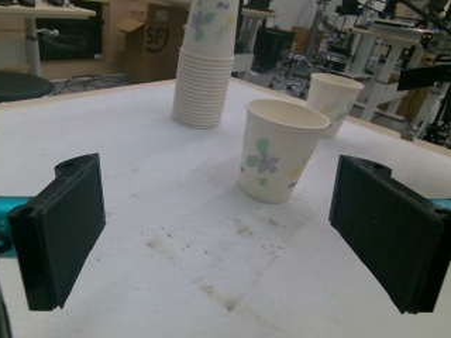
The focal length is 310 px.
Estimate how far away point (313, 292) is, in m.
0.204
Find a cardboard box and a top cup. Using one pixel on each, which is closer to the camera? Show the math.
Cardboard box: at (154, 24), depth ~ 248.8 cm
Top cup: at (209, 34), depth ~ 36.5 cm
Compare the depths: 36.5 < 248.8
Answer: top cup
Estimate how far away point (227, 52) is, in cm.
38.3
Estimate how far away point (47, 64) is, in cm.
252.6
